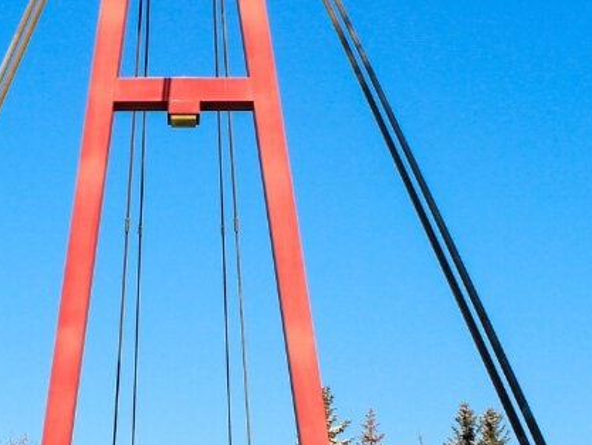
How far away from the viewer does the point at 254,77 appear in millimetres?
12466

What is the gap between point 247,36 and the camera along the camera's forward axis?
12608mm

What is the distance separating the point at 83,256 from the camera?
1173 cm

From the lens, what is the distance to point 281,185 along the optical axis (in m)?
12.0

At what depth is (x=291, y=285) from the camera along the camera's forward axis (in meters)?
11.7

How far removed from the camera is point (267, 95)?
12.4 metres

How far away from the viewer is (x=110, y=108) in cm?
1225

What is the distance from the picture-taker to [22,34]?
9785mm

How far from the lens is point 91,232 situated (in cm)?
1179
